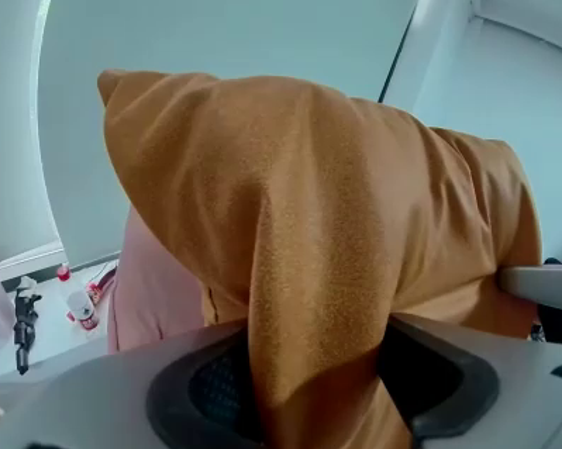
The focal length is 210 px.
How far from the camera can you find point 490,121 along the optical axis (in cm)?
134.1

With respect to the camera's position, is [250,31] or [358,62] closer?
[250,31]

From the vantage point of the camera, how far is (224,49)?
530 mm

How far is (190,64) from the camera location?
0.500 metres

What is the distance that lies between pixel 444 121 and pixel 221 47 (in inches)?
89.97

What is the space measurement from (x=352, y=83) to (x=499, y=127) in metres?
1.767

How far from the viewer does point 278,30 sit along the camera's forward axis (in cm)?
58.2

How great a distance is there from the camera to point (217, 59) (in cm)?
53.9

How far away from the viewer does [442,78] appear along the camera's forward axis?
4.293 feet

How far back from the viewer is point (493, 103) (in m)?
1.262

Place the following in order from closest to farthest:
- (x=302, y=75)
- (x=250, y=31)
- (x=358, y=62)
(x=250, y=31) → (x=302, y=75) → (x=358, y=62)

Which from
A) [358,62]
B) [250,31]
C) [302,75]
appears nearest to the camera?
[250,31]

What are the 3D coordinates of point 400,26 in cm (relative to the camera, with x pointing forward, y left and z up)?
(93.9, -74.6, 135.3)

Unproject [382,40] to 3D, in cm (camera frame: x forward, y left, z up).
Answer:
(93.0, -57.2, 113.5)

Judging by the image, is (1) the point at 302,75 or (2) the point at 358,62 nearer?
(1) the point at 302,75

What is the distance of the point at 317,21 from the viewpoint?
63.7 cm

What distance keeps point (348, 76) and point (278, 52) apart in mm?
524

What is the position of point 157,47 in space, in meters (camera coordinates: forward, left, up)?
(0.416, 0.336, 0.439)

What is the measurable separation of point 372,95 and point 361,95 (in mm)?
165

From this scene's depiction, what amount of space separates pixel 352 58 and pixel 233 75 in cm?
71.4

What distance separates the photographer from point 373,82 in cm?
113.5

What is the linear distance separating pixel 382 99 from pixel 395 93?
0.105m
